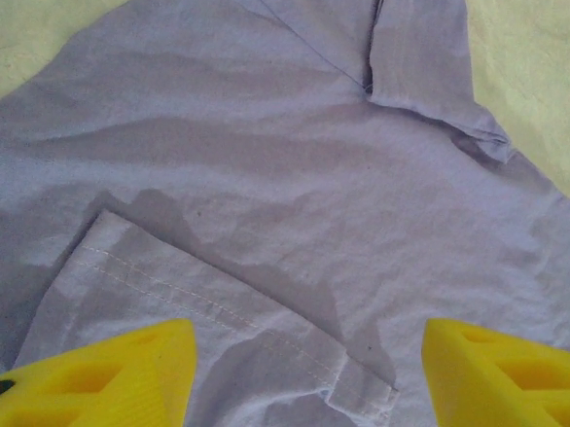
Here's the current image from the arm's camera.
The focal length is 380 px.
Judging by the camera view, is the t-shirt at <293, 155> farther away than 0.2 m from the gripper's fingertips, straight-line? no
is the folded hem at <242, 310> close enough for the fingertips if they can only reach 0.19 m? yes
